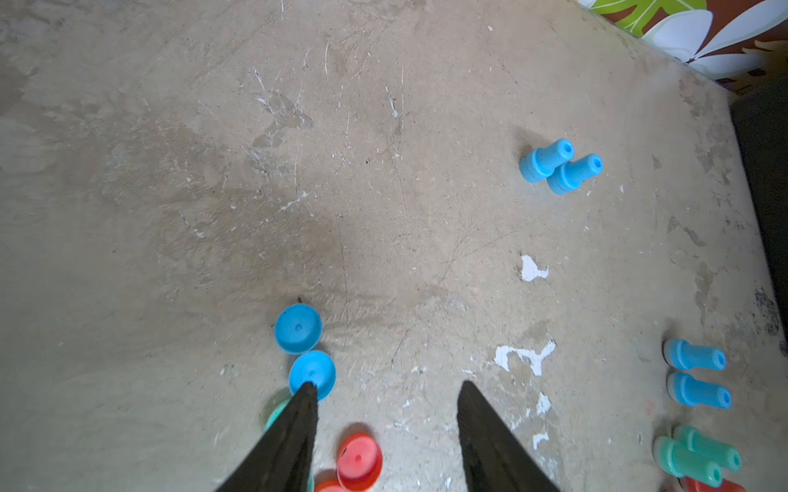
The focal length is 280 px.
> Should the hand be moved left or right to match up with the small round blue plastic cap at pixel (x=299, y=323)?
[1] left
[2] right
[1]
